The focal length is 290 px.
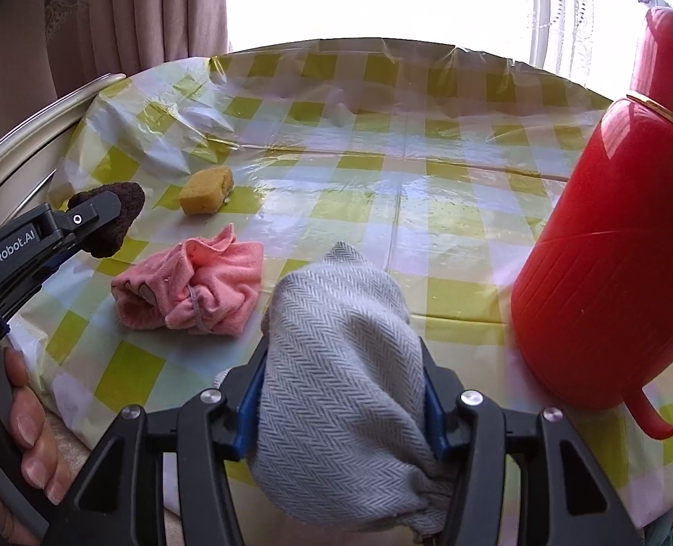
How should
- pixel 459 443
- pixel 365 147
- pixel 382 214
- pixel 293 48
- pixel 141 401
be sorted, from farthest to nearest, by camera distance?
1. pixel 293 48
2. pixel 365 147
3. pixel 382 214
4. pixel 141 401
5. pixel 459 443

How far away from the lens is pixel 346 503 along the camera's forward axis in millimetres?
63

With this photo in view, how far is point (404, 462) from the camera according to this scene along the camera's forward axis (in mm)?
72

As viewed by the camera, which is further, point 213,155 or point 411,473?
point 213,155

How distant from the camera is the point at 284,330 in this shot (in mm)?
98

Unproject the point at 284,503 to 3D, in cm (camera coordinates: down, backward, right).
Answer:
(7.1, -6.6, -1.6)

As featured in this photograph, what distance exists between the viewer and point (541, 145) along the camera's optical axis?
32.7cm

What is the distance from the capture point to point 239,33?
1.419ft

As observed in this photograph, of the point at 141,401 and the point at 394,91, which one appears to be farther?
the point at 394,91

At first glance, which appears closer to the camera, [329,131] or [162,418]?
[162,418]

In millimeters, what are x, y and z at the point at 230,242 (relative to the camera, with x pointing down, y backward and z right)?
(-22, -201, -78)

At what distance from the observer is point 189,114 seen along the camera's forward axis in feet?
1.21

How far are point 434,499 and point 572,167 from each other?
45.4 cm

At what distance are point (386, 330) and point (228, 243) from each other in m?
0.14

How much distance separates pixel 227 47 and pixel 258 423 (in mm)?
680

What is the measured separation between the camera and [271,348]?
97mm

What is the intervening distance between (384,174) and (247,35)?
482mm

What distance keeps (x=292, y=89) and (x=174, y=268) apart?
41.0 cm

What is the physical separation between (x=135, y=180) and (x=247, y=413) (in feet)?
1.24

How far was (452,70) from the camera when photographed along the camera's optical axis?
0.37 metres

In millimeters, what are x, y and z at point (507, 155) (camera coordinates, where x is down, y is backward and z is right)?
(-170, -338, 247)

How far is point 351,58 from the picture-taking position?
1.310 feet

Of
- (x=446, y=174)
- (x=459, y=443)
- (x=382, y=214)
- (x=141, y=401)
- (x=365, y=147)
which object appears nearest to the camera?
(x=459, y=443)
